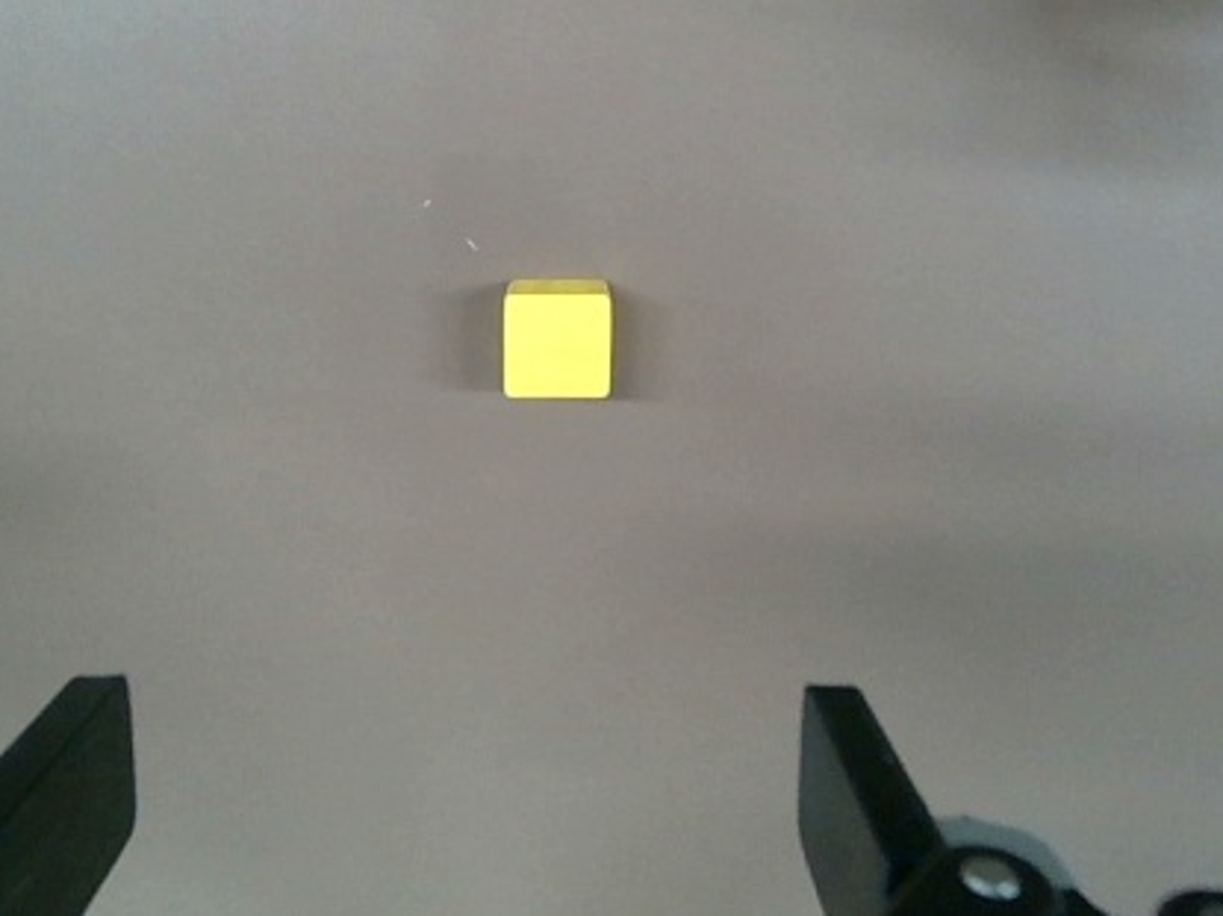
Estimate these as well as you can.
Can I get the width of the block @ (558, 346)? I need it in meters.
around 0.049 m
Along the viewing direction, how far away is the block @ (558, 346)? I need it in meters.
around 0.526 m
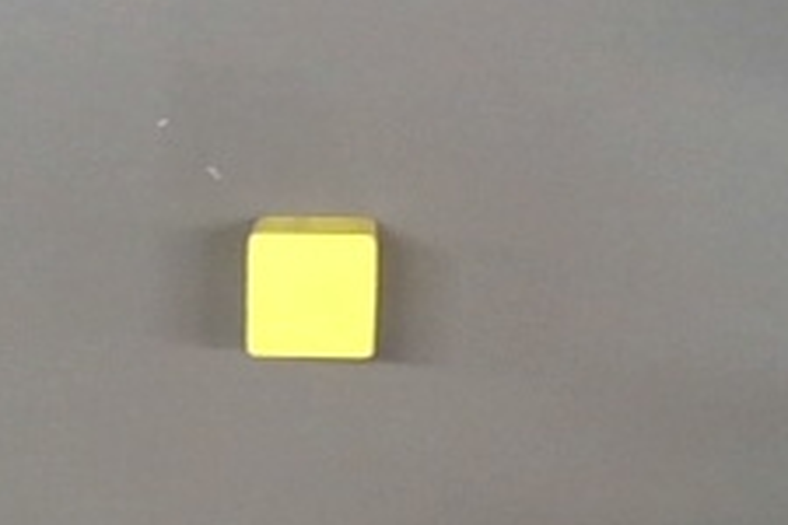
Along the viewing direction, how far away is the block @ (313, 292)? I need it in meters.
around 0.523 m
